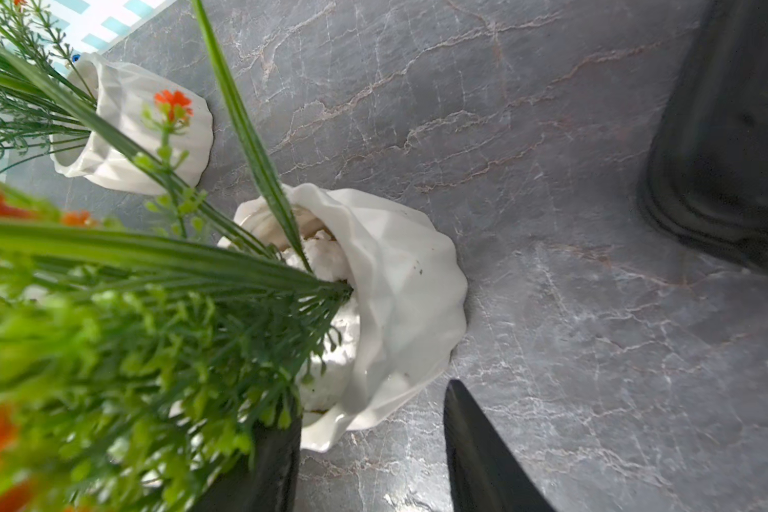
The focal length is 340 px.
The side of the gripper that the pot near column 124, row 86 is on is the left.
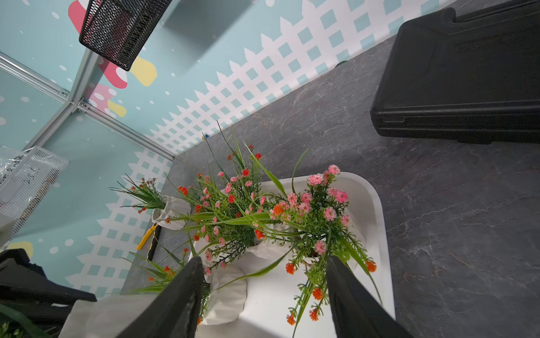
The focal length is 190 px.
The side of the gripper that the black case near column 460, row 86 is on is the right.
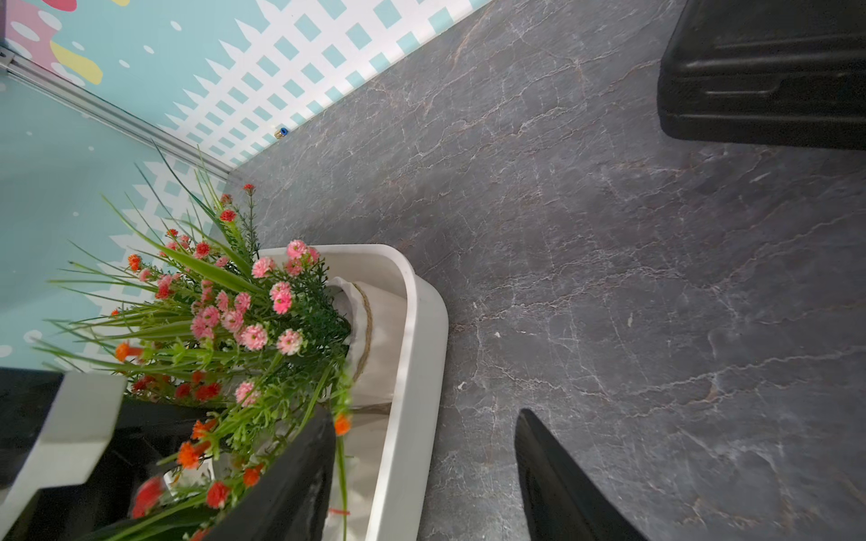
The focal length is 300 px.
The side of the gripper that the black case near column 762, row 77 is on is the right.
